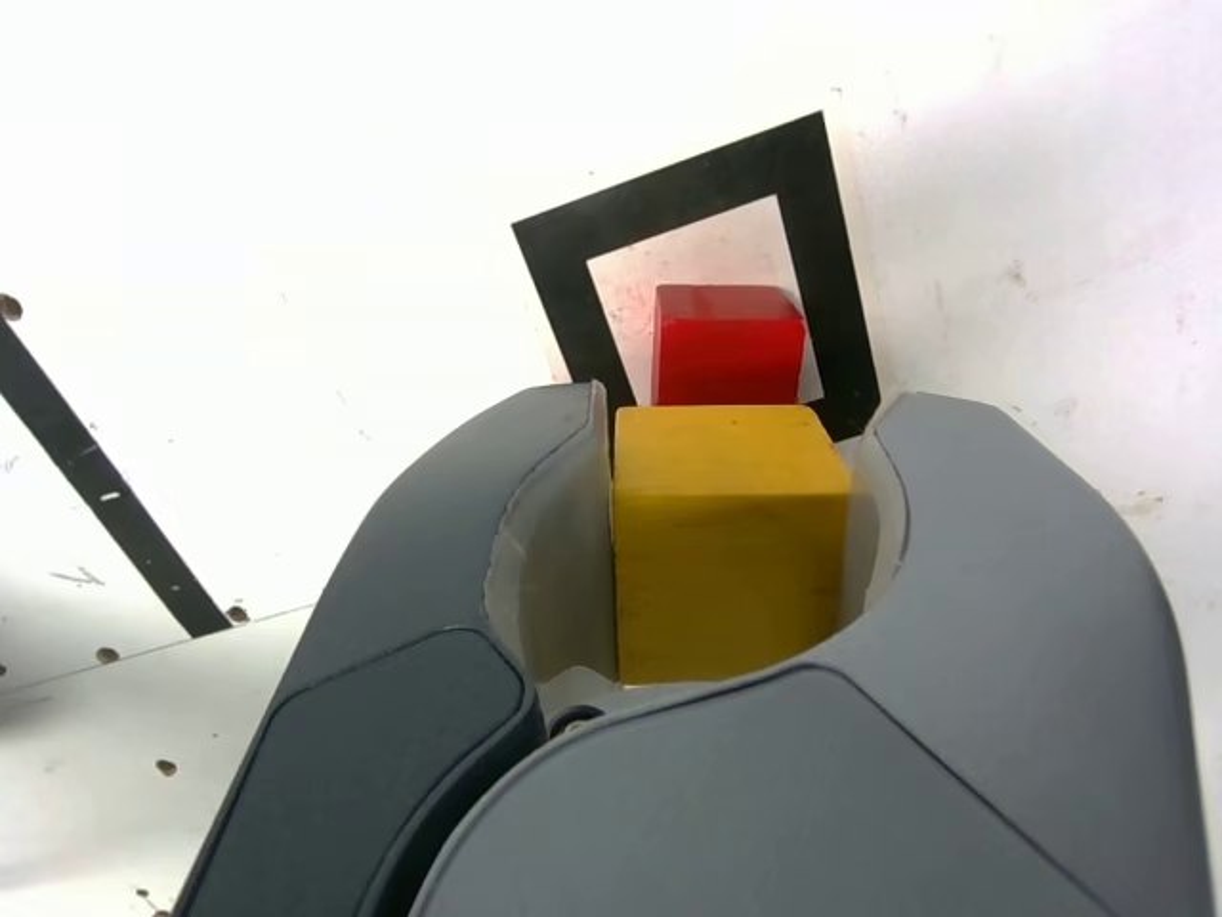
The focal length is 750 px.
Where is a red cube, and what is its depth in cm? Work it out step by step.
Position in the image: (728, 342)
Endpoints: (653, 344), (804, 344)
Apparent size = 804 - 653 = 151 px
Actual size ~ 4.1 cm
Depth = focal length * actual size / apparent size = 750 * 4.1 / 151 = 20.4 cm
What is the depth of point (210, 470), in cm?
27.0
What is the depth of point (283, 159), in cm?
22.2
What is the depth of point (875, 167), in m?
0.221
